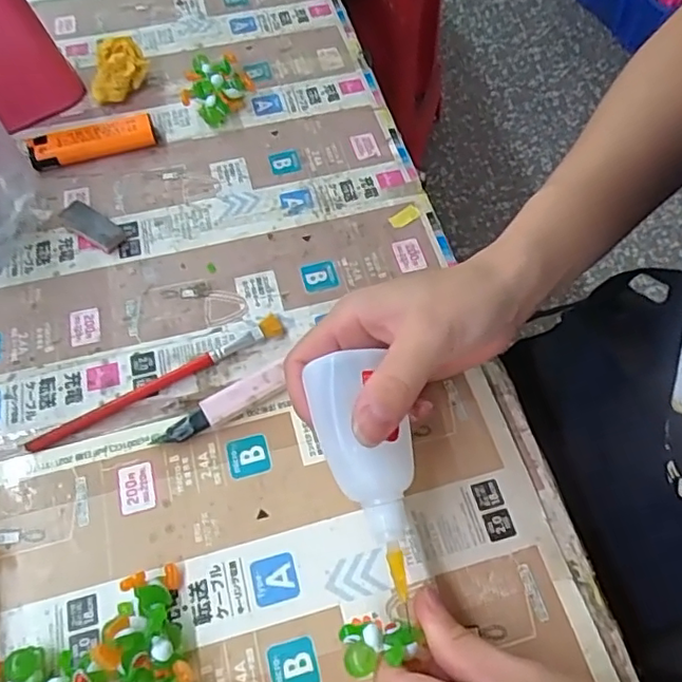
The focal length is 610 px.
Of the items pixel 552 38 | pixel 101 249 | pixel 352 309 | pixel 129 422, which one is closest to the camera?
pixel 352 309

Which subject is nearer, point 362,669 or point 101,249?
point 362,669

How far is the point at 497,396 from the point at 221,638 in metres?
0.176

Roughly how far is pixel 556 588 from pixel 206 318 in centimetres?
22.4

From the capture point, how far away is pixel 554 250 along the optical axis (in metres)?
0.285

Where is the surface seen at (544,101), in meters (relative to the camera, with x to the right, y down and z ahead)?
(0.501, -0.590, 1.509)

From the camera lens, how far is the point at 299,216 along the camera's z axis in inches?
15.04

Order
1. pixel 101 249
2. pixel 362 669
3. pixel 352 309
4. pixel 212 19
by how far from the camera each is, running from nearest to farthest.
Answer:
pixel 362 669 < pixel 352 309 < pixel 101 249 < pixel 212 19

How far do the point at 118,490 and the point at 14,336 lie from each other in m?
0.114

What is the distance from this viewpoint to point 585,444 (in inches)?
13.59

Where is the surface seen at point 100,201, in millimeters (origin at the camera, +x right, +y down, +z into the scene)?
(-153, -89, 389)

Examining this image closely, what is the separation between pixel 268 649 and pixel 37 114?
1.224 ft

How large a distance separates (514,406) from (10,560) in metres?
0.253

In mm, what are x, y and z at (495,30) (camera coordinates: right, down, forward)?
(420, -845, 1661)

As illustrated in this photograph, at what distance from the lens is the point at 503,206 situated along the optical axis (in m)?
1.340

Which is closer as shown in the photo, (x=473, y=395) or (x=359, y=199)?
(x=473, y=395)

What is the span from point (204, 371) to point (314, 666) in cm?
15.3

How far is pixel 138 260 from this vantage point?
36.5cm

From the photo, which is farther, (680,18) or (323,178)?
(323,178)

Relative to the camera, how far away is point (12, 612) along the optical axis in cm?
26.9

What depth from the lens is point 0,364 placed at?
32.9 cm

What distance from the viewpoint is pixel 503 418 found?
0.311m

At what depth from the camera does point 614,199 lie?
1.007ft
